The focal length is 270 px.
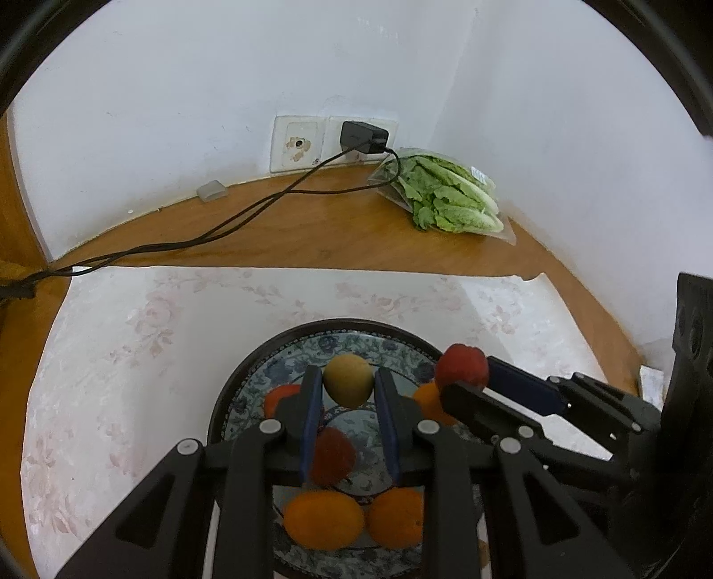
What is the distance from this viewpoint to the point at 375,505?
108mm

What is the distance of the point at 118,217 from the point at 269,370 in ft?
0.89

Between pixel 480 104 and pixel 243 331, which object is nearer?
pixel 243 331

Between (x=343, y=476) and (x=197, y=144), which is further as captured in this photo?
(x=197, y=144)

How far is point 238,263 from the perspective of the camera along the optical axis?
234 millimetres

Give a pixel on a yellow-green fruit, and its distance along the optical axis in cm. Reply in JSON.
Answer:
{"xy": [348, 379], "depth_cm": 11.5}

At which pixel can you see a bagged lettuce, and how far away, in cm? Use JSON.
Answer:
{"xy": [445, 196], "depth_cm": 33.9}

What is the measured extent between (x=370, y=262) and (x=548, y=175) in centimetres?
44.8

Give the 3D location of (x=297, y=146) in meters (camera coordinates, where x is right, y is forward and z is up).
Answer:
(-0.070, 0.343, 0.228)

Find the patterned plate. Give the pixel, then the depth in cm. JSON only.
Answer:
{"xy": [249, 392], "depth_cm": 14.6}

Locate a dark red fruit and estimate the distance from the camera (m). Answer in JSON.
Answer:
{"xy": [331, 454], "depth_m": 0.119}

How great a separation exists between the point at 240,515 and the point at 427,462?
0.05 meters

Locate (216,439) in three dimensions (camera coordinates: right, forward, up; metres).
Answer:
(-0.067, 0.119, -0.070)

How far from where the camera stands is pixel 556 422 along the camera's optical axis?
184 millimetres

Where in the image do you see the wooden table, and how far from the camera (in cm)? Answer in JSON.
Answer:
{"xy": [311, 223], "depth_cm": 29.7}

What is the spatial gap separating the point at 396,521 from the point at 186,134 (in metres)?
0.38

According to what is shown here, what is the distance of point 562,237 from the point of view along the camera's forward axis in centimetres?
41.9

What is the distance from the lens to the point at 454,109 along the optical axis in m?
0.46

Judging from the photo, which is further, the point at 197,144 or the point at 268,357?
the point at 197,144

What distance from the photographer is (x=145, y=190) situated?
236mm

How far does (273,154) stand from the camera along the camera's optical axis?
0.33 meters

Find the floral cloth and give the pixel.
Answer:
[111, 348]

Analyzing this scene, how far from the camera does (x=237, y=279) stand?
0.22 m
